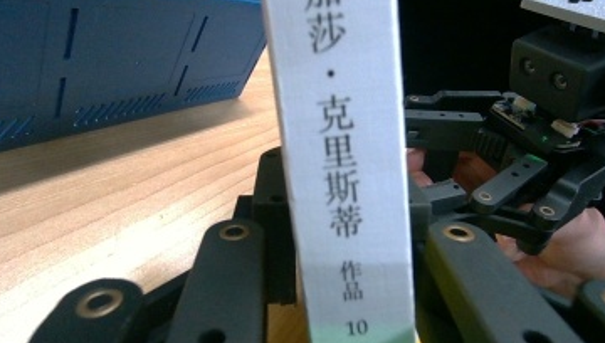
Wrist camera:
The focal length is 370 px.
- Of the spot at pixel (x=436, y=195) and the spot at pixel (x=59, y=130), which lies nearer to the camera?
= spot at pixel (x=436, y=195)
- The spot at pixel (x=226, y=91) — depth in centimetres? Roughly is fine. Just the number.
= 31
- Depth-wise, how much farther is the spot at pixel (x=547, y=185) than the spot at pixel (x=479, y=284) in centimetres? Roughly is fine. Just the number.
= 11
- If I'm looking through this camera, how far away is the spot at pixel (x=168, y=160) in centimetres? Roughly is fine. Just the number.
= 23
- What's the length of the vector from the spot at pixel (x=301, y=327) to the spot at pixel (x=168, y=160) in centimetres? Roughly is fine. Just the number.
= 13
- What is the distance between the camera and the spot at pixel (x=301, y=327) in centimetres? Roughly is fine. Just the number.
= 19
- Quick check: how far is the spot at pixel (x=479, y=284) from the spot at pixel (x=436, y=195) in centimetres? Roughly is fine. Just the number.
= 8
